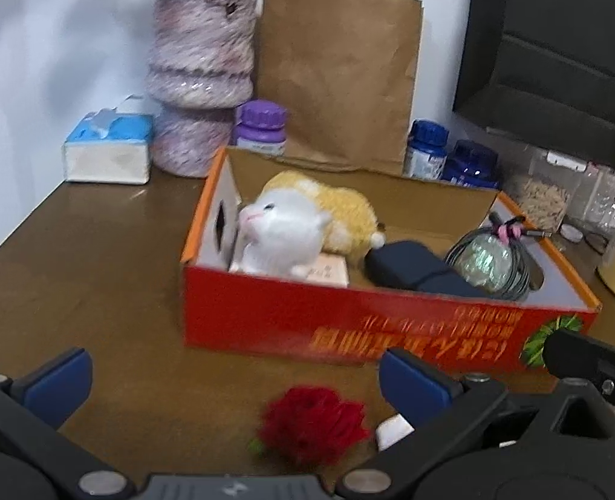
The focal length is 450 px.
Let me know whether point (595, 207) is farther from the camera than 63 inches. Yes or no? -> No.
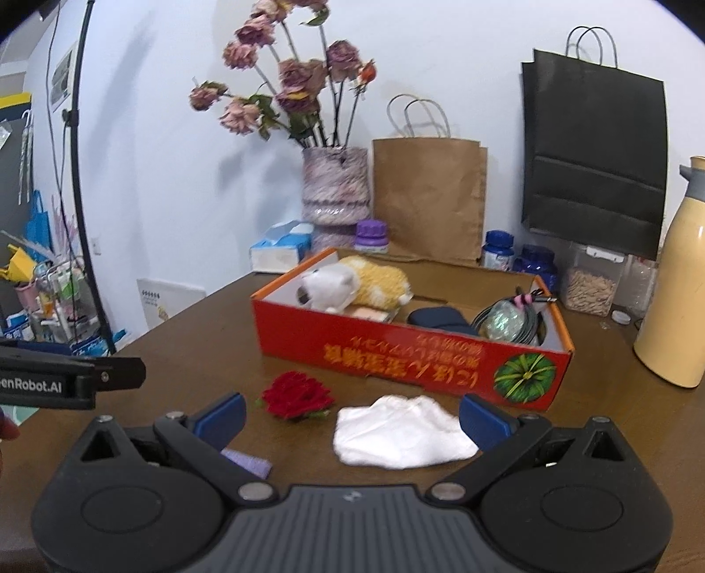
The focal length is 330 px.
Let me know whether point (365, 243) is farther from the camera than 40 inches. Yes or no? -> No.
